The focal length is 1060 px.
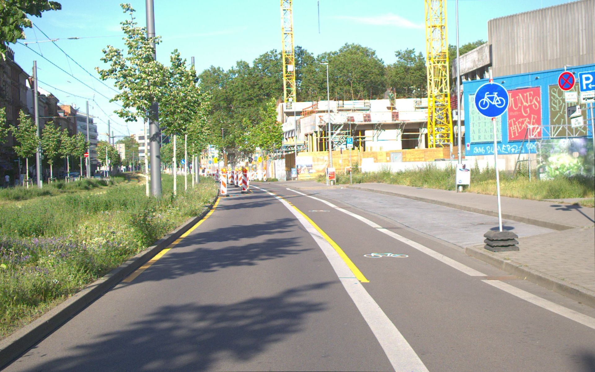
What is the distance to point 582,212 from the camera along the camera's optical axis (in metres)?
26.8

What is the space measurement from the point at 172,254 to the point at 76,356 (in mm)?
9599

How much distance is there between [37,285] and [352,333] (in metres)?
3.91

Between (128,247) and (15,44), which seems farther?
(128,247)

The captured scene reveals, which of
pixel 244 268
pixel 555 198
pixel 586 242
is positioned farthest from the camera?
pixel 555 198

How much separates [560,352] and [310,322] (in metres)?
2.62

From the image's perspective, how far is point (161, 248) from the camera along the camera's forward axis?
61.7 feet

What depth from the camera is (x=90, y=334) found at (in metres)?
9.67

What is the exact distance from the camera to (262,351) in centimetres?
886

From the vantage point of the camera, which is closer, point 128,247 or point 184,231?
point 128,247

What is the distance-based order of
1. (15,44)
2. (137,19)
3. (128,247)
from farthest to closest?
(137,19)
(128,247)
(15,44)

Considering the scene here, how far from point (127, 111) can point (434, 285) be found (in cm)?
1916

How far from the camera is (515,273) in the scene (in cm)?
1526

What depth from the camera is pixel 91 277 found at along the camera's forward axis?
520 inches

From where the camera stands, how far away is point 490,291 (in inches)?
517

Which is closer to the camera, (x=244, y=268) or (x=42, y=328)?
(x=42, y=328)

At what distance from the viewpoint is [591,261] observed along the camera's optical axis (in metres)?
15.3

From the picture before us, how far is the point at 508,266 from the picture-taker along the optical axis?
53.6 feet

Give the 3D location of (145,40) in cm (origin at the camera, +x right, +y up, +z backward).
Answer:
(-445, 417, -3141)

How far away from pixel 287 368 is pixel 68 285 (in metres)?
4.55

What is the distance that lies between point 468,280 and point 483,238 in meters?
7.89

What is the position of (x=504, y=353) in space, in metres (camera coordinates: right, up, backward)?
(1.73, -1.41, -8.81)

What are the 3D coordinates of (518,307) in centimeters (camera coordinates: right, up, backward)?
(242, -134, -1151)
